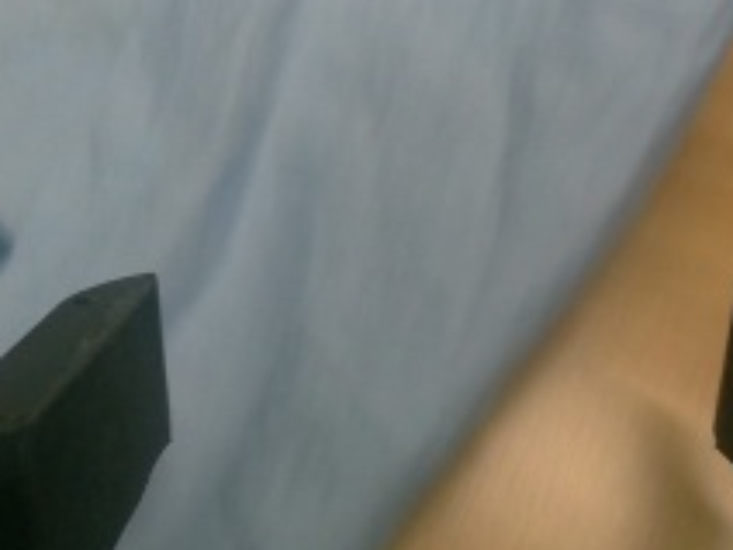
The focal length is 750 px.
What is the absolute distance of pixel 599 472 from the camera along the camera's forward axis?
131 mm

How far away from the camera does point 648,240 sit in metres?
0.144

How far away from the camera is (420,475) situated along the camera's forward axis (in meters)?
0.125

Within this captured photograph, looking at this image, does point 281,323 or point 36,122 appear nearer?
point 281,323

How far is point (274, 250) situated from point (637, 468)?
74 mm

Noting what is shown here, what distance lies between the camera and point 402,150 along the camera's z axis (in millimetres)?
145

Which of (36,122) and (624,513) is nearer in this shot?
(624,513)

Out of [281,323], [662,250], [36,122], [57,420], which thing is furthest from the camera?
[36,122]

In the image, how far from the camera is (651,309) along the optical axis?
13.9cm

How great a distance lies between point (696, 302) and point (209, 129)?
0.102 meters

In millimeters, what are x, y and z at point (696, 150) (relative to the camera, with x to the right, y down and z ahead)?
(66, -25, 149)

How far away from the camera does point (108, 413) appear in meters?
0.080

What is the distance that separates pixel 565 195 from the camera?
13.1 cm

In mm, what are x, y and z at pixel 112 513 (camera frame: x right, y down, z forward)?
(-27, 26, 81)

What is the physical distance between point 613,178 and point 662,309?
0.026 meters

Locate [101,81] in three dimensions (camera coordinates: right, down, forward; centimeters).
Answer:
(-6.0, -4.4, 17.1)

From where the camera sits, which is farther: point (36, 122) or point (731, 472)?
point (36, 122)

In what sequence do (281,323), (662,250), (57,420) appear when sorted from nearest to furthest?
(57,420) < (281,323) < (662,250)

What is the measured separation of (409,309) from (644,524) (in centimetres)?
5.5

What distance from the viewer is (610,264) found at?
14.4 cm

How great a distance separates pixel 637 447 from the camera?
132mm

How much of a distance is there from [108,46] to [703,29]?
0.425ft
